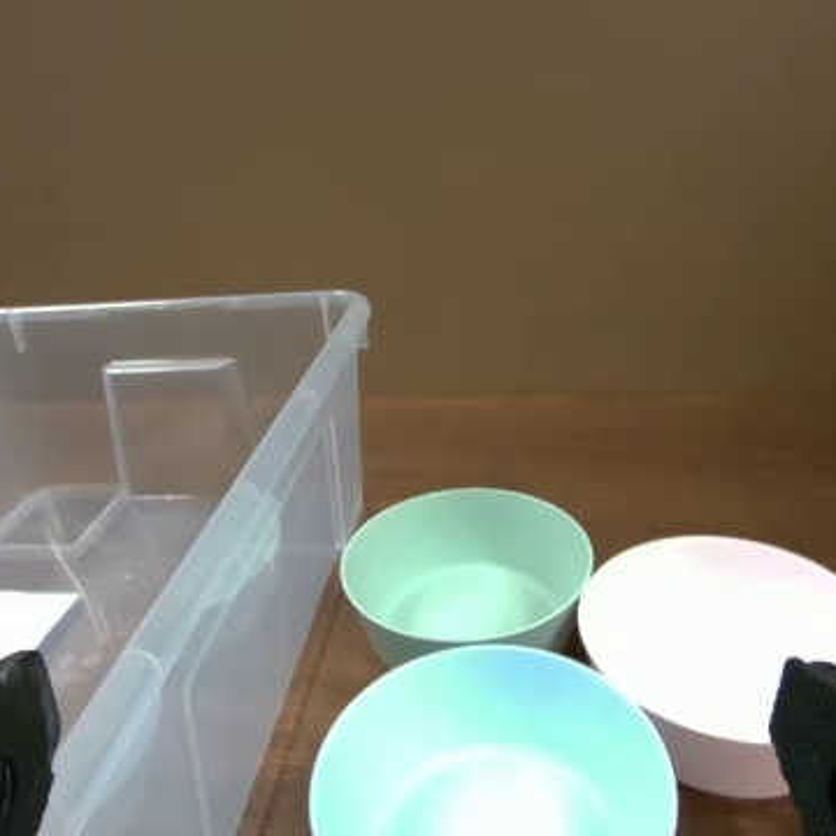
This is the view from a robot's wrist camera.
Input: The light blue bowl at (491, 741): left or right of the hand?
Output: Right
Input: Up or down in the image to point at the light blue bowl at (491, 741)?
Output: Down
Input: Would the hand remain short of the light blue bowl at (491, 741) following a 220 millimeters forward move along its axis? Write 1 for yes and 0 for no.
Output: 0
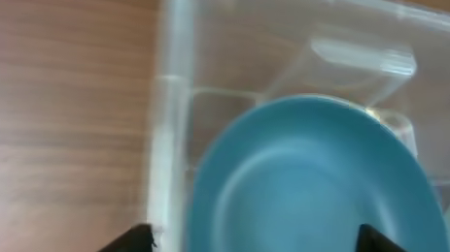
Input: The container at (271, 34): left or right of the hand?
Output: Right
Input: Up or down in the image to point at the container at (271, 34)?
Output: Up
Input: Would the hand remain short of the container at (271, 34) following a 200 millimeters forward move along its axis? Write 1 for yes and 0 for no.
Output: 0
